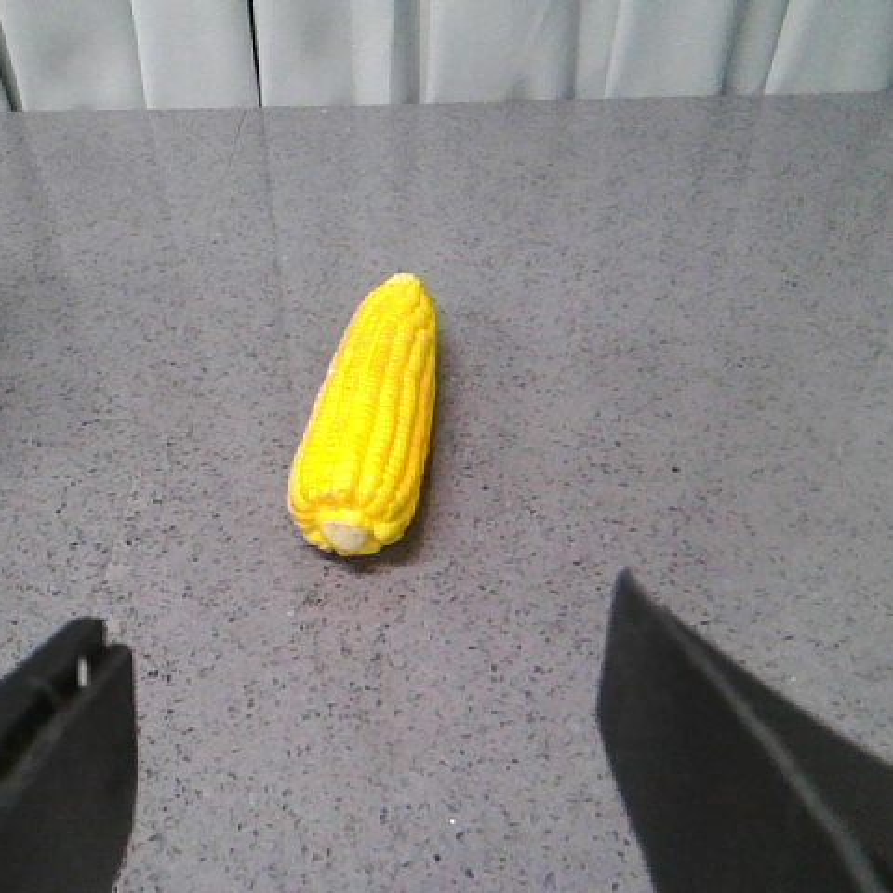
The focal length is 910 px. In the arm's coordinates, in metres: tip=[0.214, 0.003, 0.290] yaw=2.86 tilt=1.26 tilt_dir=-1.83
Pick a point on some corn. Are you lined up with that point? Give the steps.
Corn: pixel (356, 479)
Spot straight below the gripper: below the image
Offset right in the image ≈ -0.009 m
Offset up in the image ≈ 0.184 m
Image right, in the arm's axes = (cos(yaw), sin(yaw)) = (cos(2.86), sin(2.86)) = (-0.961, 0.278)
Image up, in the arm's axes = (-sin(yaw), cos(yaw)) = (-0.278, -0.961)
Move = offset right * image right + offset up * image up = -0.009 * (-0.961, 0.278) + 0.184 * (-0.278, -0.961) = (-0.043, -0.179) m
Target = tip + move = (0.214, 0.003) + (-0.043, -0.179) = (0.171, -0.176) m
Distance to move = sqrt((-0.043)^2 + (-0.179)^2) = 0.184 m
Lined up (within 0.02 m)? 0.184 >= 0.02, so no
